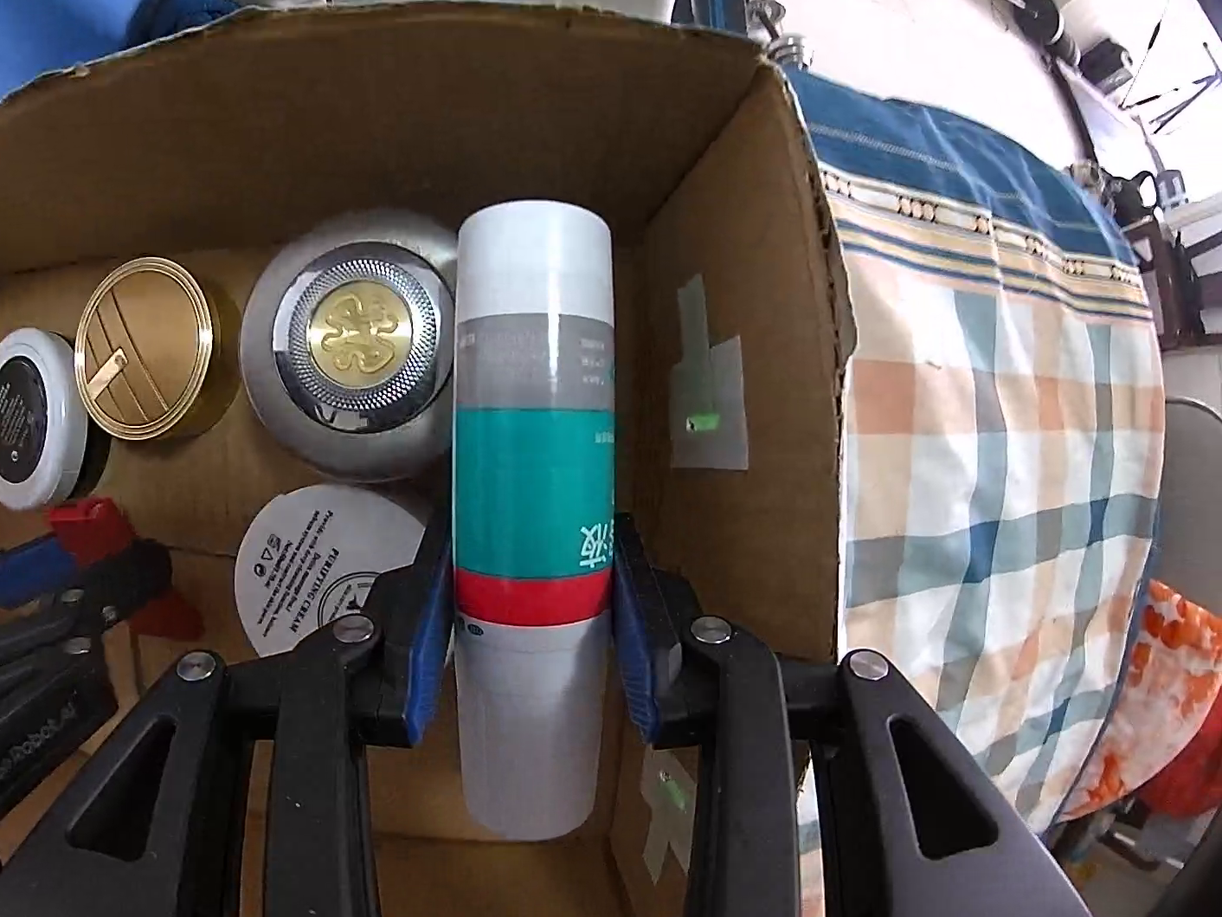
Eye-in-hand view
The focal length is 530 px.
Would the gold-lidded round tin at pixel x=156, y=339 mostly fit inside a crop of the image's left half? yes
If this photo were rotated a quarter turn anticlockwise, which part would the gold-lidded round tin at pixel x=156, y=339 end up in, bottom or top? bottom
